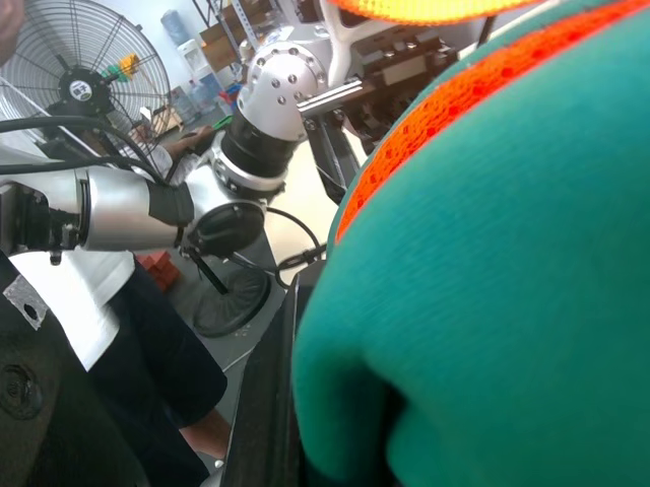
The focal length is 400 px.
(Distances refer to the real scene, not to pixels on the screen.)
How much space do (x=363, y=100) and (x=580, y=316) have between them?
14.5 centimetres

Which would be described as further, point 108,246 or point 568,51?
point 108,246

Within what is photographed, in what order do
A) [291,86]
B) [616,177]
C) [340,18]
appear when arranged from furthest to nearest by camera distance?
[291,86] → [340,18] → [616,177]

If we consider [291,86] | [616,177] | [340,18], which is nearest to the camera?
[616,177]

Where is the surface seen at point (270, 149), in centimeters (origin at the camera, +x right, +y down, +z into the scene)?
(-3.6, -6.9, 29.5)

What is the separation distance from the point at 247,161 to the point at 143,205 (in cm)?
8.4

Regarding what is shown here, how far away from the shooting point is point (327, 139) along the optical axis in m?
0.187

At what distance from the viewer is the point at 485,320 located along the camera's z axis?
1.96 inches

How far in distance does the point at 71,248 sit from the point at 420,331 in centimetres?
30.2

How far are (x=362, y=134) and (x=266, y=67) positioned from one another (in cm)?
9.9

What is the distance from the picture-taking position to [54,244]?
27.2 cm

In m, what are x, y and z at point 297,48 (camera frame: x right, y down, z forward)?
(-0.014, -0.121, 0.247)

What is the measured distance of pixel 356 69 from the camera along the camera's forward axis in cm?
17.3

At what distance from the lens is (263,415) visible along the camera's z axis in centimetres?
6.1

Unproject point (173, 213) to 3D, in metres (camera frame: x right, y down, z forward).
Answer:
(-0.114, -0.023, 0.312)

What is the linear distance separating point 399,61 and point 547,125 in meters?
0.134

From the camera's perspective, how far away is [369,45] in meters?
0.173

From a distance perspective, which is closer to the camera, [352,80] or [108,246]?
[352,80]

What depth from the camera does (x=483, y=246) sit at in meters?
0.048

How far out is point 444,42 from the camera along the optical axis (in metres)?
0.181

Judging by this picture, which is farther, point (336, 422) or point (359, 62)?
point (359, 62)

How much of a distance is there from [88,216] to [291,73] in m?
0.172

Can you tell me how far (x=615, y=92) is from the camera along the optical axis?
0.045m
